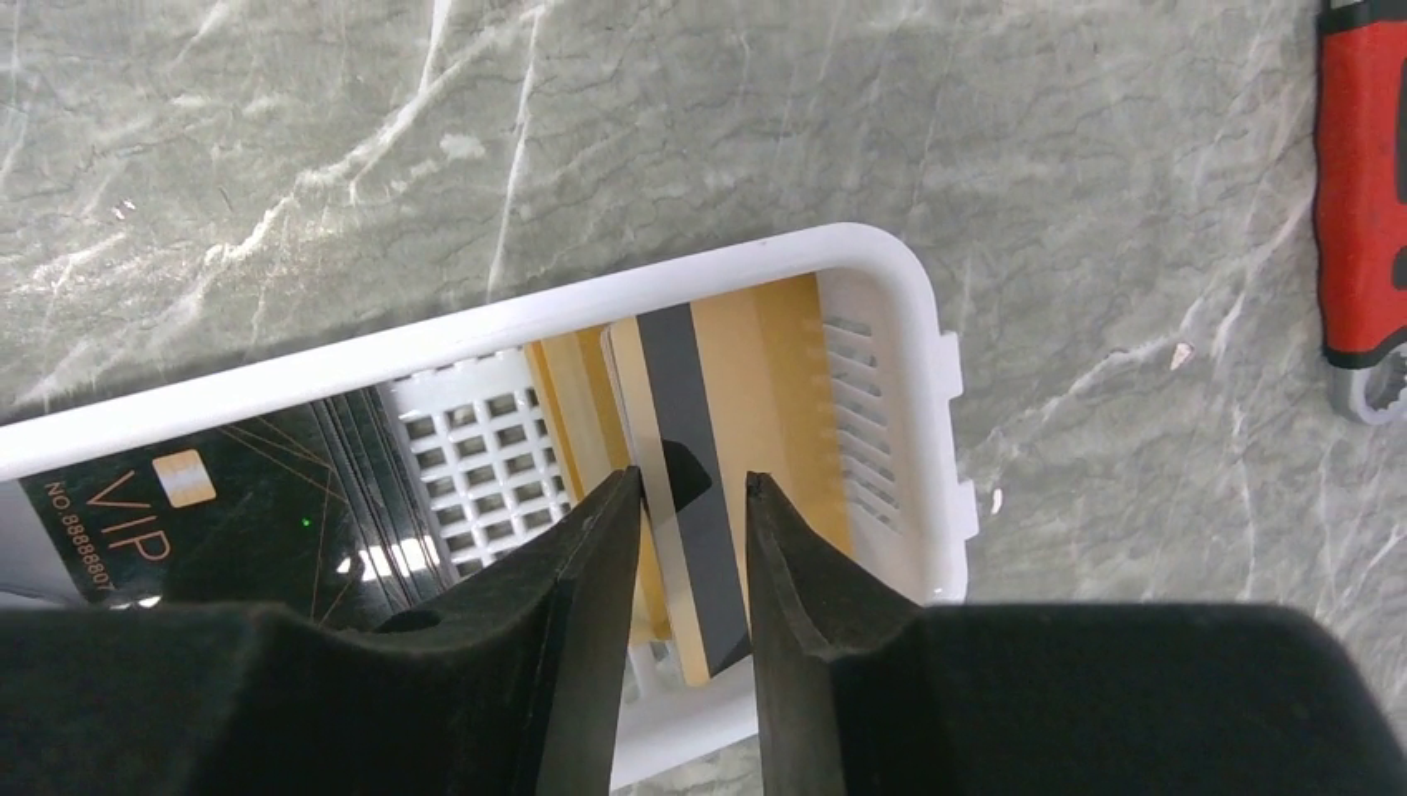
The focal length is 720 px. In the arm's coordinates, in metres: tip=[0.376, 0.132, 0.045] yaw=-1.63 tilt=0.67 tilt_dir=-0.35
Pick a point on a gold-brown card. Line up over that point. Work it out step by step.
Gold-brown card: at (754, 417)
Spot straight below the gripper: (674, 459)
Error right in the image: about 0.021 m
Error up in the image: about 0.006 m
Image right, in the arm's axes = (cos(yaw), sin(yaw)) = (cos(-1.63), sin(-1.63)) = (-0.059, -0.998)
Image up, in the arm's axes = (-sin(yaw), cos(yaw)) = (0.998, -0.059)
Move = error right * image right + error up * image up = 0.021 * (-0.059, -0.998) + 0.006 * (0.998, -0.059) = (0.005, -0.021) m
Goal = tip + move = (0.376, 0.132) + (0.005, -0.021) = (0.381, 0.111) m
Length of the move = sqrt(0.005^2 + (-0.021)^2) = 0.022 m
Already lined up (within 0.02 m)? 0.022 >= 0.02, so no
